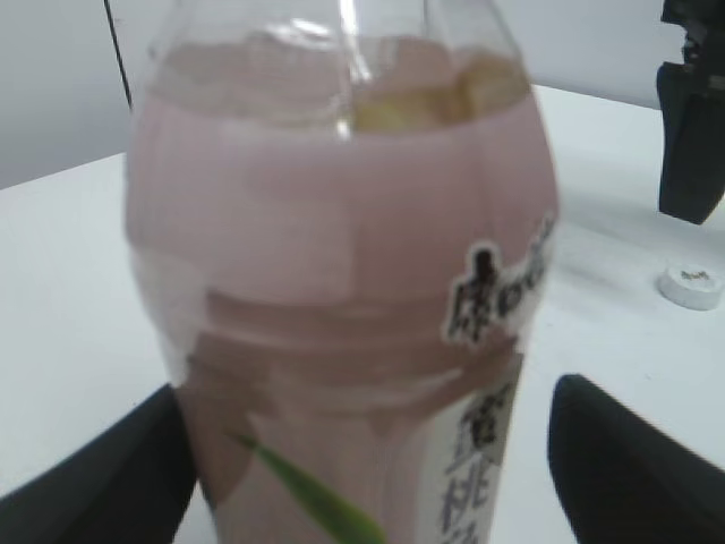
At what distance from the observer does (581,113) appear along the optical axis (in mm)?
543

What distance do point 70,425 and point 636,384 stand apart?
0.242 metres

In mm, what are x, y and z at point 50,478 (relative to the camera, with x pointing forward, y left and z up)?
(81, 45, -33)

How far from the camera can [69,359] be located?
0.267m

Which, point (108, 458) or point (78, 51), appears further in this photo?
point (78, 51)

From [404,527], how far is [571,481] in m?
0.044

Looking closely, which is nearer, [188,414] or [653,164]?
[188,414]

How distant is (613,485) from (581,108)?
527mm

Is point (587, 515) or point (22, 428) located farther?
point (22, 428)

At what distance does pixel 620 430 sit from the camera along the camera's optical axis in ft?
0.306

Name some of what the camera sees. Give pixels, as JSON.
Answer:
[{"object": "label", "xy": [374, 477]}]

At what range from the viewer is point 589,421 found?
100 millimetres

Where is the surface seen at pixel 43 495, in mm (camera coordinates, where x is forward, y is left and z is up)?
(77, 44, -33)

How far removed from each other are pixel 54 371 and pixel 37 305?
6.1 centimetres

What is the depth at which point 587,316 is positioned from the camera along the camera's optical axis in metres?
0.286

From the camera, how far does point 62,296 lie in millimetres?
311

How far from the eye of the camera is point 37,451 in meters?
0.222

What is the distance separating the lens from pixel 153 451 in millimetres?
96
